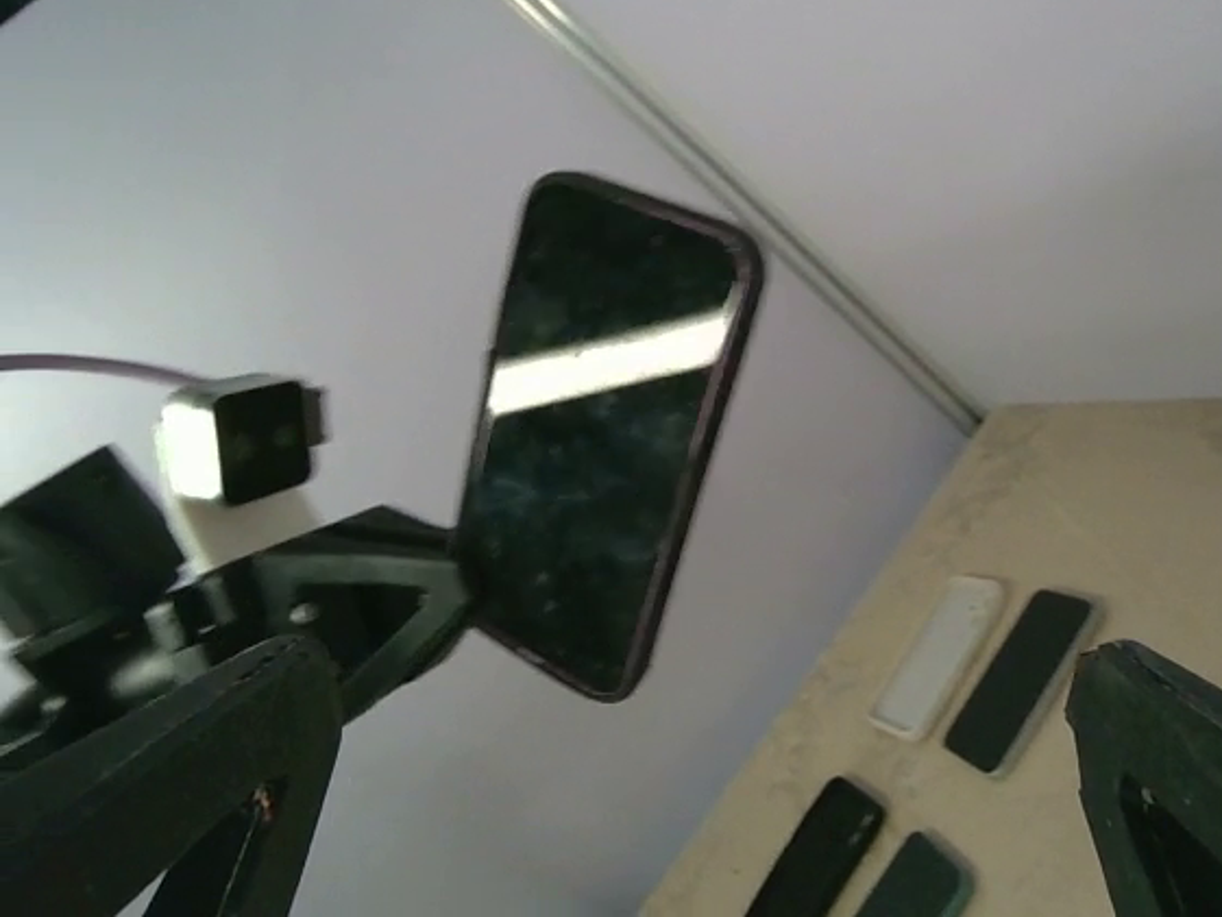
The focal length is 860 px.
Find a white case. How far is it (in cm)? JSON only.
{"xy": [918, 693], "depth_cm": 70.2}
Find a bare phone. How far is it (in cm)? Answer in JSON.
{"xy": [632, 290], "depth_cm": 23.6}
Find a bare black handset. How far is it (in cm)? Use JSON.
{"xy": [926, 883], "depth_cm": 56.0}
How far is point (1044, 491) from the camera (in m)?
0.769
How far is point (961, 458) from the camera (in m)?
0.927
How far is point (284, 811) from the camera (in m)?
0.085
